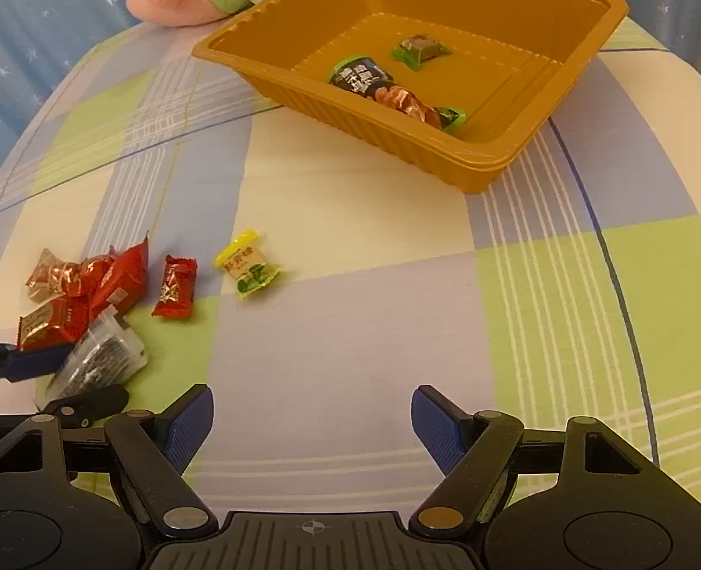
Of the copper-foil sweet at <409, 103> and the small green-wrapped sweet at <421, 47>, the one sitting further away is the small green-wrapped sweet.
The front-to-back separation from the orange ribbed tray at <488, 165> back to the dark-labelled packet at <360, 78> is 4.7 in.
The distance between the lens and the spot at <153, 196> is 12.5 in.
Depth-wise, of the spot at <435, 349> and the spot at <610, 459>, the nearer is the spot at <610, 459>.
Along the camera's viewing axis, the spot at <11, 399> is 9.8 in out.
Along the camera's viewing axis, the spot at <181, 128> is 14.1 in out.
